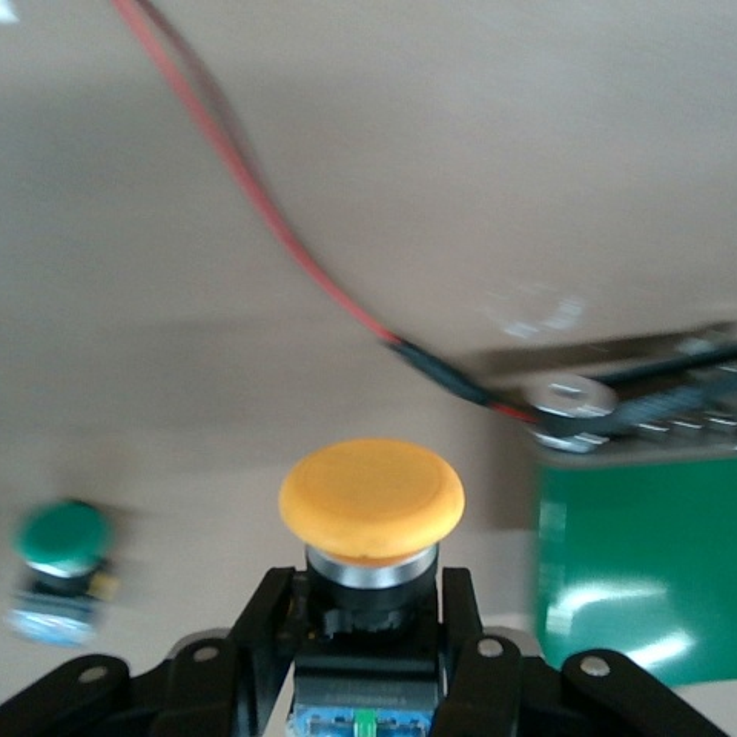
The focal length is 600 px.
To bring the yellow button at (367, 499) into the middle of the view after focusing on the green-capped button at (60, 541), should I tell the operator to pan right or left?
Right
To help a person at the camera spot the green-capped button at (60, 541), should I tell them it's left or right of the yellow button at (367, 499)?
Left
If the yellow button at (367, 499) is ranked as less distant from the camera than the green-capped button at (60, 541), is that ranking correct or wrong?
Correct
